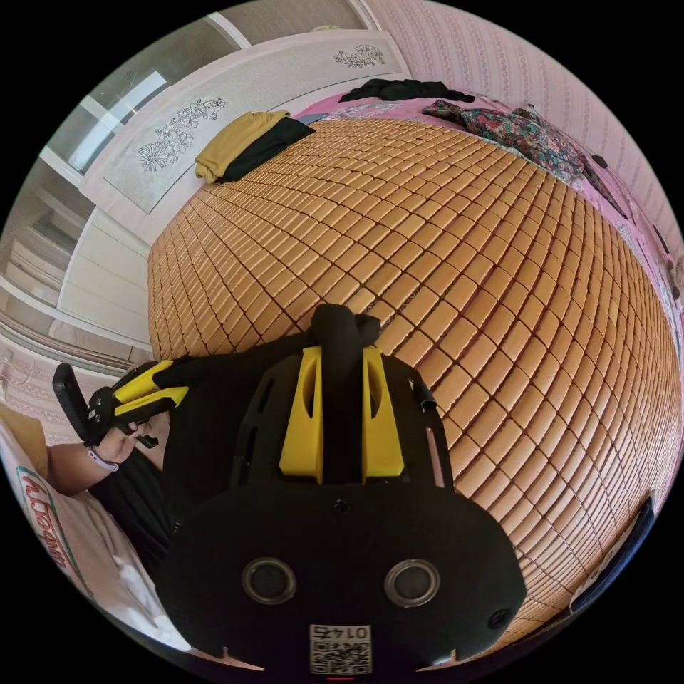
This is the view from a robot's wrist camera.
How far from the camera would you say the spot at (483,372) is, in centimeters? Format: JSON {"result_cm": 13.5}
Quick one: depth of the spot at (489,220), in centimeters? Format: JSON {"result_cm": 15.6}
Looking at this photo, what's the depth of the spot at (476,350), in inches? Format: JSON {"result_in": 5.5}
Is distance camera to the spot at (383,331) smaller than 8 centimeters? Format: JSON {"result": false}
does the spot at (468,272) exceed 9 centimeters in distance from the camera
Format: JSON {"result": true}
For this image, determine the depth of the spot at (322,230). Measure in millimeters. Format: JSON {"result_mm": 211}
